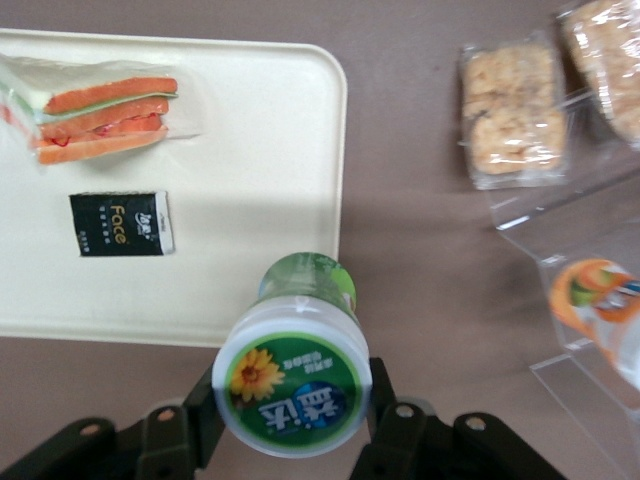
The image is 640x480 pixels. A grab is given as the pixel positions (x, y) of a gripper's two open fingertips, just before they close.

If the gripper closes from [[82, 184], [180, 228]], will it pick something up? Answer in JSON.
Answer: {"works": true}

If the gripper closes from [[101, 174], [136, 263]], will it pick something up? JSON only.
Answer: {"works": false, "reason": "blocked"}

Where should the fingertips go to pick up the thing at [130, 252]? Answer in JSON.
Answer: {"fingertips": [[80, 190], [179, 232]]}

